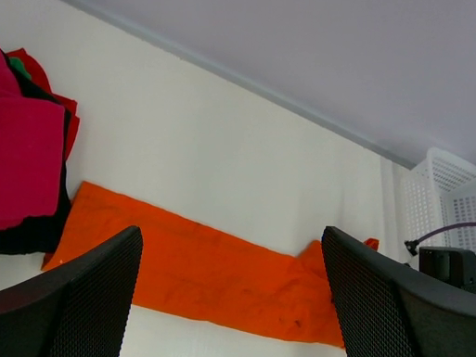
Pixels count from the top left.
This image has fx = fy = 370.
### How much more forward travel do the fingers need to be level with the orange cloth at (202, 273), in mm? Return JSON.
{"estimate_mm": 179}

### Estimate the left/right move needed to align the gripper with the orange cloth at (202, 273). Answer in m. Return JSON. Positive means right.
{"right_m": -0.05}

